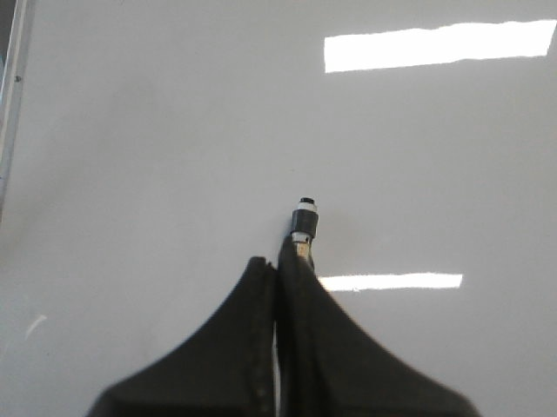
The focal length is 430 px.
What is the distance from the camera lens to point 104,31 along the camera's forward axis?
46.5 centimetres

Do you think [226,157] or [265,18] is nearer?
[226,157]

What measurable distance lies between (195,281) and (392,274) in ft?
0.58

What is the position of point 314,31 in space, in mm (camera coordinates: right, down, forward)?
(38, -169, 459)

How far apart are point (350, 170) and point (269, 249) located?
0.11 m

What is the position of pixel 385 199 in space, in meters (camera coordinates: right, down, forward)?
(0.101, 0.010, 0.405)

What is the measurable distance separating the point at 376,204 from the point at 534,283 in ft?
0.50

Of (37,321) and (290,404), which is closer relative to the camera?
(290,404)

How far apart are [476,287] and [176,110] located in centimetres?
33.1

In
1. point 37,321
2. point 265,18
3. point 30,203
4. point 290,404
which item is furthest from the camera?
point 265,18

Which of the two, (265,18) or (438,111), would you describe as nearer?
(438,111)

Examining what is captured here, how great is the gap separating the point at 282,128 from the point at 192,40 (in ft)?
0.46

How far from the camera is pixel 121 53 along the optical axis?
1.499 feet

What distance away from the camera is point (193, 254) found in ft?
1.30

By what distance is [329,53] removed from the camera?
452 mm

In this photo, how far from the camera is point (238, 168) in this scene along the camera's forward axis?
0.42 metres

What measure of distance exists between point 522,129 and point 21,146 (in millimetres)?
496

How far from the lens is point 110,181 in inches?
16.44

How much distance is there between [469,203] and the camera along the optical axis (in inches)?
15.82

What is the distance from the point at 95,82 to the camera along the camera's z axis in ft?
1.47

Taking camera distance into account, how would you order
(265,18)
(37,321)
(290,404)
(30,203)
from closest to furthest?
(290,404) < (37,321) < (30,203) < (265,18)

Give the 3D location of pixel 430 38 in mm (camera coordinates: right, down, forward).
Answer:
(159, -159, 453)

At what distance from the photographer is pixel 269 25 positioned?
46.3 cm
